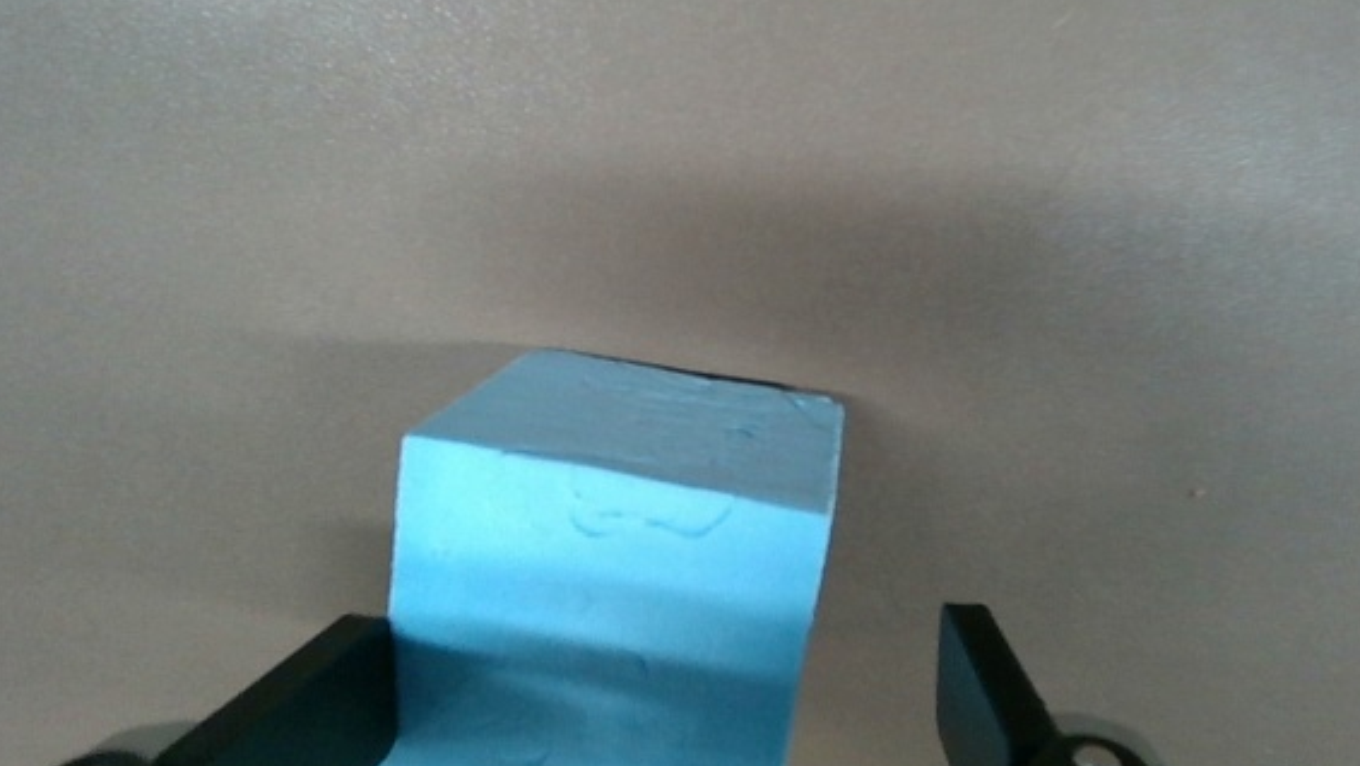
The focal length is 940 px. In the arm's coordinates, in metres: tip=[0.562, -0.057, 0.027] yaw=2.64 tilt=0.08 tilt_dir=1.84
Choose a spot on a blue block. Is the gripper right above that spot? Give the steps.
Blue block: at (610, 613)
Going straight down, the gripper lands at: (666, 659)
Gap right in the image ≈ -0.007 m
Gap up in the image ≈ 0.023 m
Image right, in the arm's axes = (cos(yaw), sin(yaw)) = (cos(2.64), sin(2.64)) = (-0.877, 0.481)
Image up, in the arm's axes = (-sin(yaw), cos(yaw)) = (-0.481, -0.877)
Move = gap right × image right + gap up × image up = -0.007 × (-0.877, 0.481) + 0.023 × (-0.481, -0.877) = (-0.005, -0.024) m
New position = tip + move = (0.562, -0.057) + (-0.005, -0.024) = (0.557, -0.081) m
Distance to move = √((-0.005)² + (-0.024)²) = 0.025 m
Lined up (within 0.02 m)? 0.025 ≥ 0.02, so no
